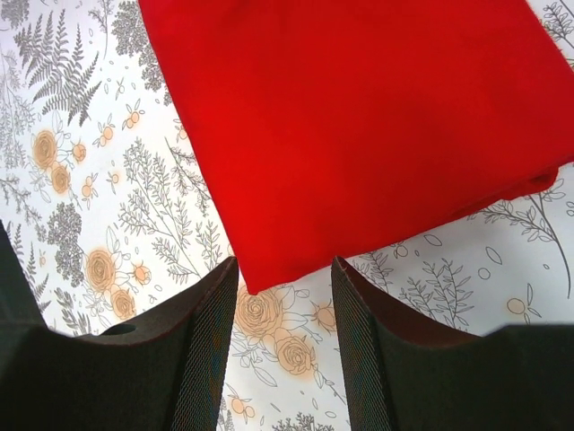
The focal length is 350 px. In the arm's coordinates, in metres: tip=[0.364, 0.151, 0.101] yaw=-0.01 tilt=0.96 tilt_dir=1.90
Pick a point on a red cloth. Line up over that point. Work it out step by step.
Red cloth: pixel (352, 125)
Going straight down, the gripper lands at: (333, 253)
Offset right in the image ≈ 0.011 m
Offset up in the image ≈ 0.074 m
Image right, in the arm's axes = (cos(yaw), sin(yaw)) = (cos(-0.01), sin(-0.01)) = (1.000, -0.010)
Image up, in the arm's axes = (-sin(yaw), cos(yaw)) = (0.010, 1.000)
Move = offset right × image right + offset up × image up = 0.011 × (1.000, -0.010) + 0.074 × (0.010, 1.000) = (0.012, 0.074) m
New position = tip + move = (0.364, 0.151) + (0.012, 0.074) = (0.376, 0.225) m
Length of the move = √(0.012² + 0.074²) = 0.075 m
Lined up before the move (within 0.02 m)? 0.075 ≥ 0.02, so no
